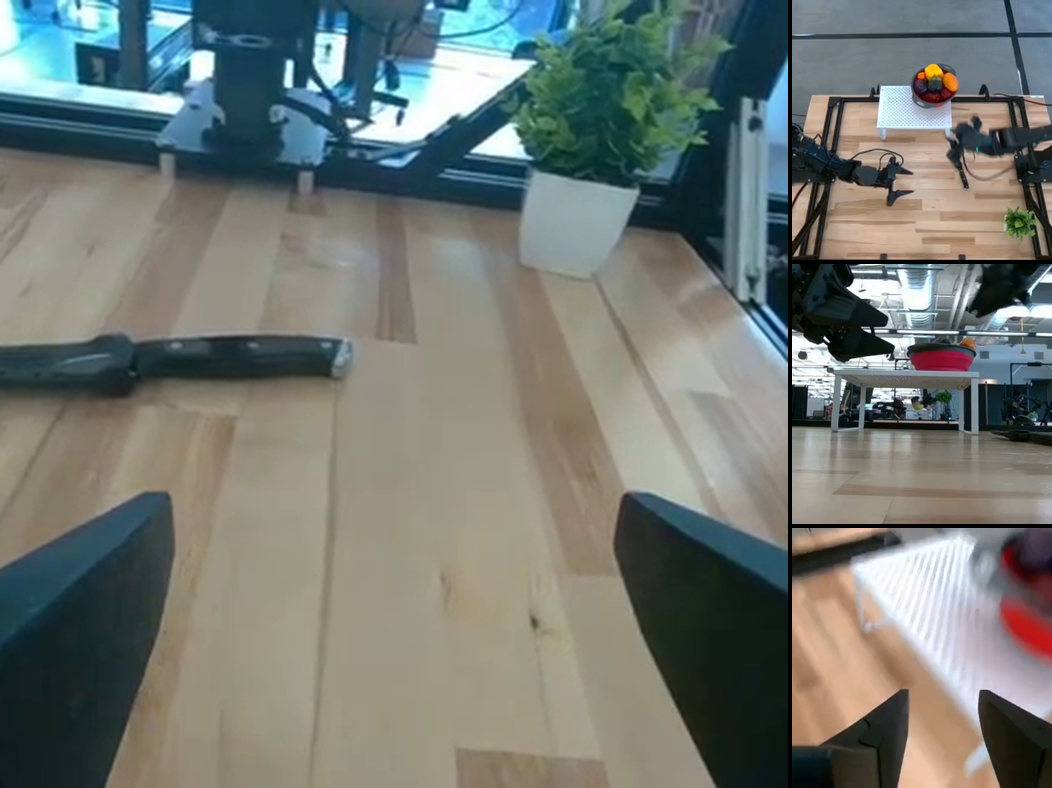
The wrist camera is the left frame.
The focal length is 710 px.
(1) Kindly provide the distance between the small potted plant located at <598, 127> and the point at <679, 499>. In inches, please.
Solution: roughly 9.1 inches
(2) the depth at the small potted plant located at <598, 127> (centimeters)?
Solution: roughly 43.1 centimeters
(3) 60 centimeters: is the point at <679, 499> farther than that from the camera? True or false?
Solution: false
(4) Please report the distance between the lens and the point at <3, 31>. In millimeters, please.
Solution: roughly 3224 millimeters
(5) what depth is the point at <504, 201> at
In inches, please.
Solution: roughly 22.5 inches
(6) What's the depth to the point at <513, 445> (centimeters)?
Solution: roughly 33.7 centimeters
